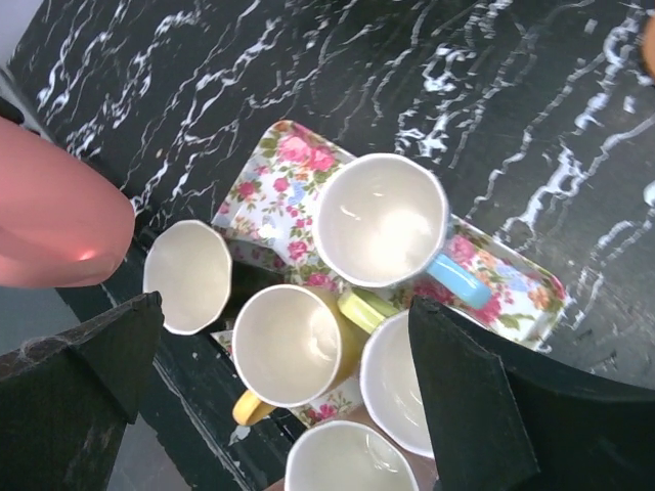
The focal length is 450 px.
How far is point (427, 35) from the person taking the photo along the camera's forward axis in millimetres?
395

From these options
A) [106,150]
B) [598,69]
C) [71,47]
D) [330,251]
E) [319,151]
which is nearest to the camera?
[330,251]

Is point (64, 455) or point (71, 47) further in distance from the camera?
point (71, 47)

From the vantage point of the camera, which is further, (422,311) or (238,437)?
(238,437)

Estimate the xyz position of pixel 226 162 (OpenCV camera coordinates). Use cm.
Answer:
(-10.7, -8.8, 46.3)

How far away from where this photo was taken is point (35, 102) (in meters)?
0.608

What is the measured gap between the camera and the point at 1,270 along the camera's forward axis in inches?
6.72

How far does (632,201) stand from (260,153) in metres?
0.307

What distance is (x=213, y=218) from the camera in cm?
46.1

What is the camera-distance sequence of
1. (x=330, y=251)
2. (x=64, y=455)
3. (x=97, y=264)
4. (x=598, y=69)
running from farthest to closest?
(x=598, y=69)
(x=330, y=251)
(x=97, y=264)
(x=64, y=455)

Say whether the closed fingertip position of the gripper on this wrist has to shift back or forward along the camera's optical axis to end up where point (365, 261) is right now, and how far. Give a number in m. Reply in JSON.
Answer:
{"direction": "forward", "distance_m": 0.130}

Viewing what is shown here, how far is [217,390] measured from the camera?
436 mm

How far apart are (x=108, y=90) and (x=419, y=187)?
46.3 cm

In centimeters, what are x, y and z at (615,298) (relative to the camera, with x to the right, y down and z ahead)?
(20.1, 3.7, 31.7)

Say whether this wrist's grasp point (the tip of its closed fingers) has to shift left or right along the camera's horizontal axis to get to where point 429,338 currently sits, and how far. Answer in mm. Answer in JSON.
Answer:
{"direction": "right", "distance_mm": 44}

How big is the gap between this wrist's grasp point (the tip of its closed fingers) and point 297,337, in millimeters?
187

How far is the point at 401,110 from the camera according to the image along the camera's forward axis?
39.5cm

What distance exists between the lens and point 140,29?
0.540 metres

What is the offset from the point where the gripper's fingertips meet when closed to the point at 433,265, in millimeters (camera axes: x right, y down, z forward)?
(77, -8, 113)

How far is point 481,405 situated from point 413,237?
18.7 cm

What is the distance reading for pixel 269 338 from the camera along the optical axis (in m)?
0.326

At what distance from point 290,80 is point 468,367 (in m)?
0.403

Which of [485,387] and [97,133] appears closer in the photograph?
[485,387]

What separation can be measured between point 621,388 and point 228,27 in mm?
513

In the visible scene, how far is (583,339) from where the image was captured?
0.322 metres

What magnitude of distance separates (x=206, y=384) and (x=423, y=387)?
359 mm

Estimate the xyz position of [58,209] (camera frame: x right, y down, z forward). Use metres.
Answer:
(-0.132, -0.018, 0.210)
